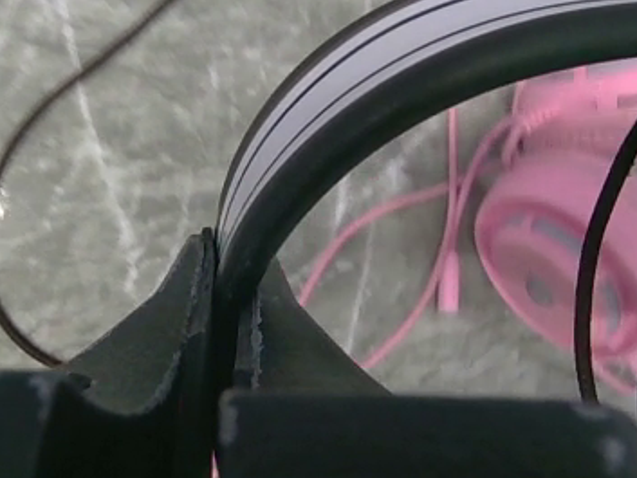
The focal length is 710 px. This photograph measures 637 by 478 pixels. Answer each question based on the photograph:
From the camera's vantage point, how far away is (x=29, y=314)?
0.317m

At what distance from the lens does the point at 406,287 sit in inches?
14.93

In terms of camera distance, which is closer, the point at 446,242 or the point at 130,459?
the point at 130,459

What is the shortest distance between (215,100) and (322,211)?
0.078 metres

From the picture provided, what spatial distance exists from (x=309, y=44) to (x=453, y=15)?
0.862 ft

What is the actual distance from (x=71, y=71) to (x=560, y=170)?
0.229 meters

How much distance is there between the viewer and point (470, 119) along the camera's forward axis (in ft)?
1.279

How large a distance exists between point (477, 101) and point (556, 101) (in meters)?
0.067

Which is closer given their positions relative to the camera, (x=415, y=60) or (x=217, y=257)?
(x=415, y=60)

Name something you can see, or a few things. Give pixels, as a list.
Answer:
- pink headset [571, 244]

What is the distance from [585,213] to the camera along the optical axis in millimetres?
308

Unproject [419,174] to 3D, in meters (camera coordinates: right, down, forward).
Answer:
(0.054, -0.035, 0.381)

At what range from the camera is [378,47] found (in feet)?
0.358

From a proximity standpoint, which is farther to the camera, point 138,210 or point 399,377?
point 399,377

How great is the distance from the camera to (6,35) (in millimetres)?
310

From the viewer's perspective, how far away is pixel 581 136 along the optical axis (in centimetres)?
32.4

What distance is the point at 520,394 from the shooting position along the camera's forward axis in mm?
402

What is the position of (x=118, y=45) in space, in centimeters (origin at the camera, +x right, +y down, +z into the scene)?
(-9.6, -9.3, 32.7)
